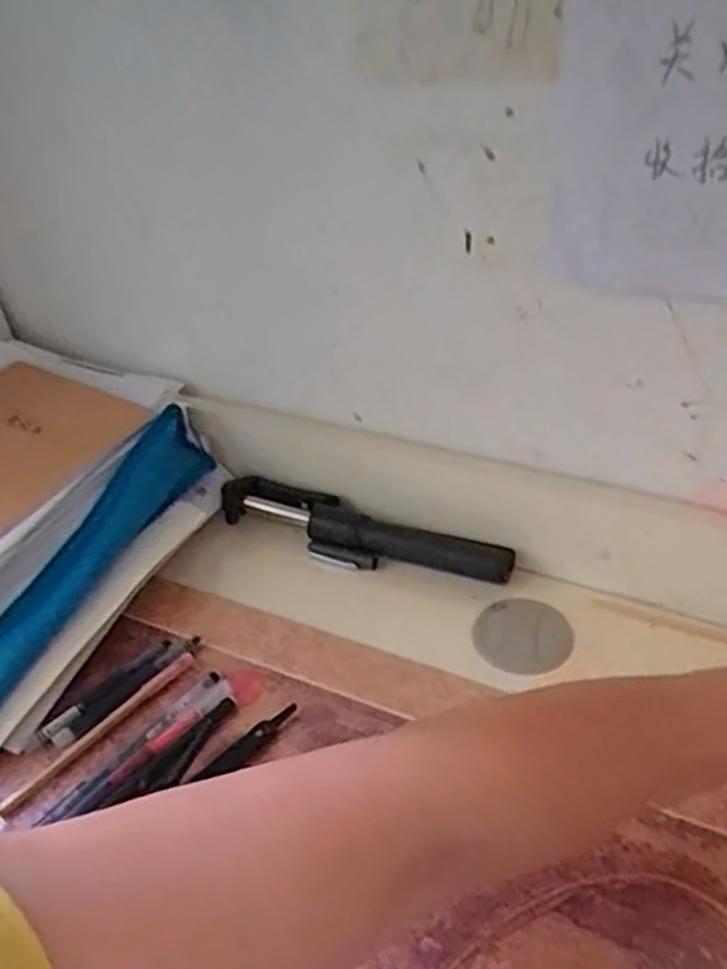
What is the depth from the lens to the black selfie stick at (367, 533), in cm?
62.1
